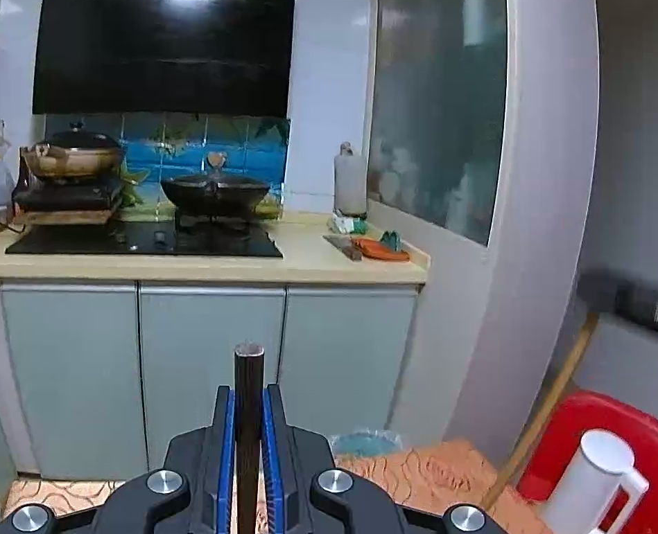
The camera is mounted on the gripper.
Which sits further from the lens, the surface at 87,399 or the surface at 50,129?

surface at 50,129

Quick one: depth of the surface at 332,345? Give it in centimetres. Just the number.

114.3

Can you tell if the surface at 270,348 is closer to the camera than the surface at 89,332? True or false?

False

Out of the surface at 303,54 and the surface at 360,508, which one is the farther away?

surface at 303,54

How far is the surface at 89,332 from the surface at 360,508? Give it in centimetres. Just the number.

104.1

